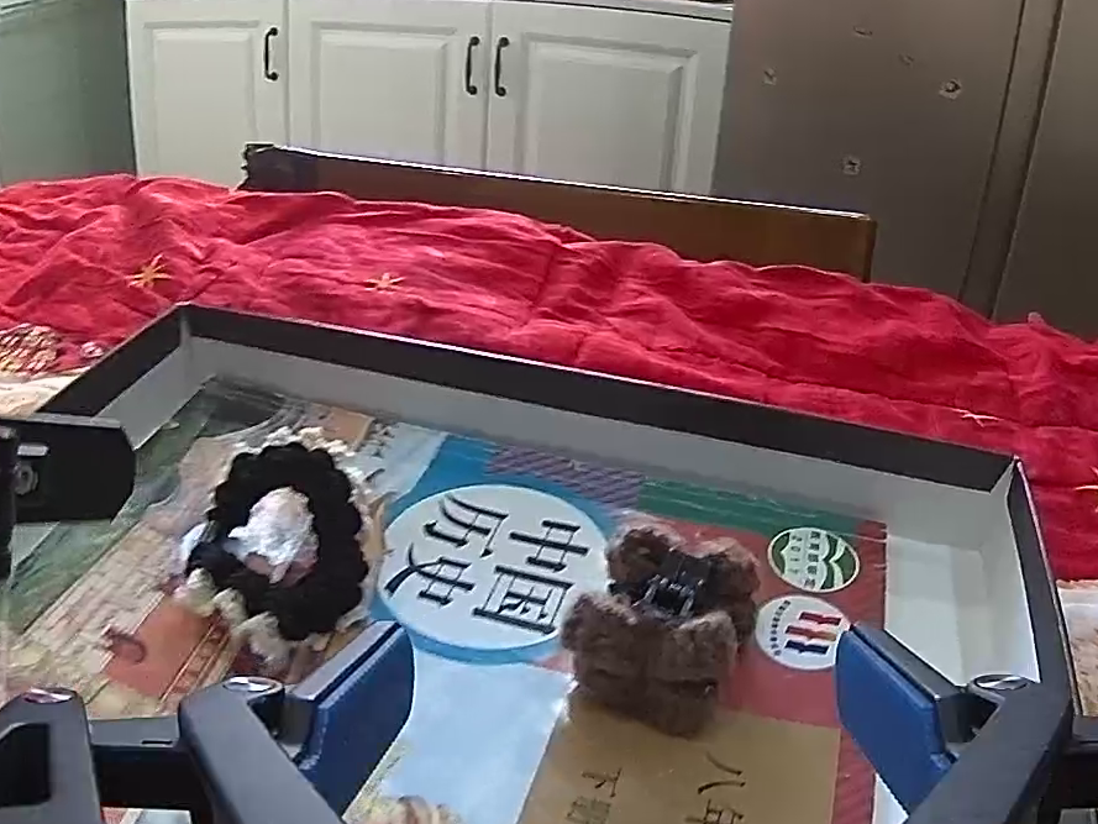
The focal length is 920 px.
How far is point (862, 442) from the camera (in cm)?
30.2
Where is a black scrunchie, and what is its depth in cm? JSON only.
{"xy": [308, 608], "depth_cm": 23.3}
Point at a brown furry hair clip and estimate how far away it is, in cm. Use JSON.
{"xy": [657, 641], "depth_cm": 22.0}
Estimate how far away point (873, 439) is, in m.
0.302
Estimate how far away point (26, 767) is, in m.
0.071
